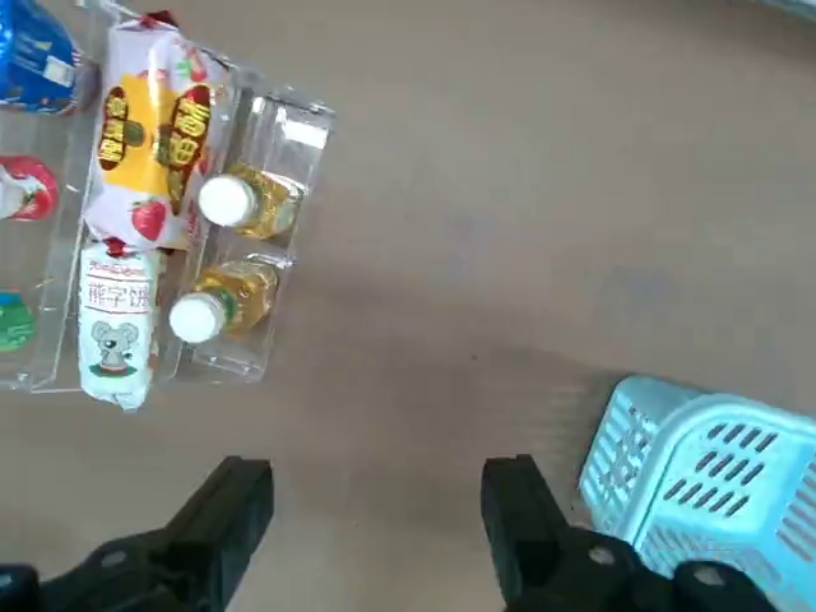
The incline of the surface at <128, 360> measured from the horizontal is 28 deg.
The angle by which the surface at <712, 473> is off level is 2 deg.
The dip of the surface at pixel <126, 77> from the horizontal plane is 16 deg.
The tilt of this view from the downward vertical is 11 deg.
